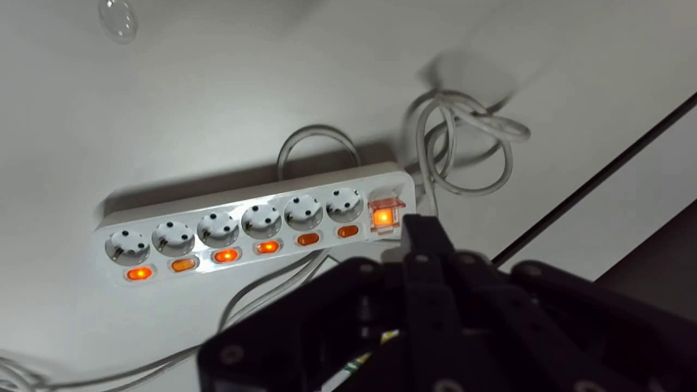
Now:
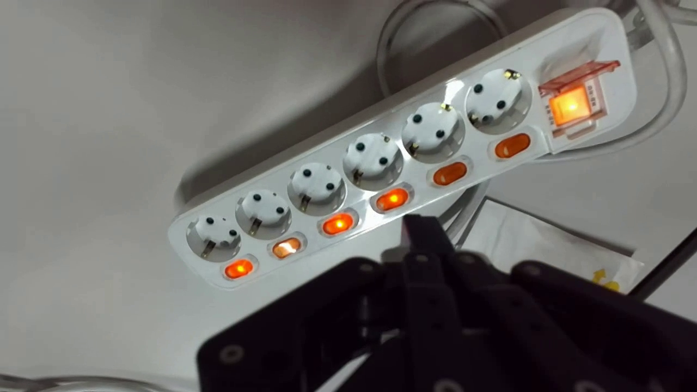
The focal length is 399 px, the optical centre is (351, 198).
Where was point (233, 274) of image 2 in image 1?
[133, 276]
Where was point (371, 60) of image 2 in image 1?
[275, 155]
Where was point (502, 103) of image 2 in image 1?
[347, 204]
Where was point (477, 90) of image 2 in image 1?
[335, 193]
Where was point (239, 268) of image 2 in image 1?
[140, 273]
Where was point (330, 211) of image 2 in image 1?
[223, 246]
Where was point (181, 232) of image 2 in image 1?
[102, 238]
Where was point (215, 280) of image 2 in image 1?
[116, 279]
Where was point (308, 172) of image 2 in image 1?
[214, 216]
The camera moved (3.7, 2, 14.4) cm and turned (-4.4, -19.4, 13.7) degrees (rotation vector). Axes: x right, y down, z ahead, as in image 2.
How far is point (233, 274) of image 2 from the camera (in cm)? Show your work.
Same point in image 1: (133, 276)
Lens distortion: small
Without the rotation = (133, 276) rotated by (4.4, 19.4, -13.7) degrees = (304, 267)
Parallax in x = 304 - 233 = 71 px
Pixels from centre = 304 - 351 = -47 px
Depth = (focal length * move right - pixels from centre * move ahead) / parallax = (399 * 3.7 - (-47) * 14.4) / 71 = (1476.3 - (-676.8)) / 71 = 2153.1 / 71 = 30.3 cm
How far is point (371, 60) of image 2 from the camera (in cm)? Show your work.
Same point in image 1: (275, 155)
Lens distortion: small
Without the rotation = (275, 155) rotated by (4.4, 19.4, -13.7) degrees = (398, 127)
Parallax in y = 127 - 60 = 67 px
Pixels from centre = 127 - 198 = -71 px
Depth = (focal length * move down - pixels from centre * move ahead) / parallax = (399 * 2 - (-71) * 14.4) / 67 = (798 - (-1022.4)) / 67 = 1820.4 / 67 = 27.2 cm
